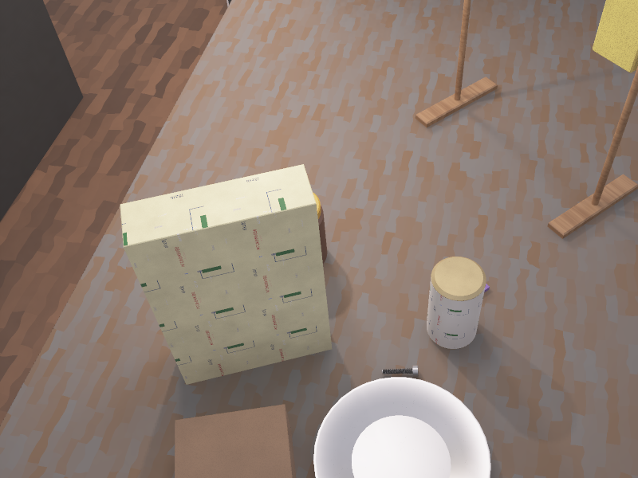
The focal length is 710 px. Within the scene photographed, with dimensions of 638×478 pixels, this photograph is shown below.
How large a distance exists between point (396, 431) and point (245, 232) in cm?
32.6

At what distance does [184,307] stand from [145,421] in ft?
0.64

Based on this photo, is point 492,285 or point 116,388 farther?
point 492,285

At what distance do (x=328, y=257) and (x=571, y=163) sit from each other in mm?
421

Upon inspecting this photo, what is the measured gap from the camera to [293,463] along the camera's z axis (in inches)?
32.30

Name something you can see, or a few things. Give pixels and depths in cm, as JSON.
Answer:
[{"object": "box", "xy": [232, 272], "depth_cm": 77.3}, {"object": "bolt", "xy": [402, 370], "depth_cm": 91.0}, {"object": "can", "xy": [454, 302], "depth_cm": 84.7}]

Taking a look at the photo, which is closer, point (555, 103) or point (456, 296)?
point (456, 296)

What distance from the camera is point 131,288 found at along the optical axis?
1.03 m

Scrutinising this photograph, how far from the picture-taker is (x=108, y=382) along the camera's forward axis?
0.94 m

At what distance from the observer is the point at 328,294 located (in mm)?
1005

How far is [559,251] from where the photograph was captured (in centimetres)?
102.4

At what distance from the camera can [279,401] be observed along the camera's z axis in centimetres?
90.6

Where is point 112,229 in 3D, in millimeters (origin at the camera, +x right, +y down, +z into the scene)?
(-322, -14, 1109)

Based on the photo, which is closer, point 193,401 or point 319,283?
point 319,283

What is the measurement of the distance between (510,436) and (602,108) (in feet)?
2.06

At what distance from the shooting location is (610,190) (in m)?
1.07

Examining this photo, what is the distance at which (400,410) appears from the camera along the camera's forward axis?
881 millimetres

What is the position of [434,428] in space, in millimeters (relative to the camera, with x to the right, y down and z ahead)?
(140, 230, 866)
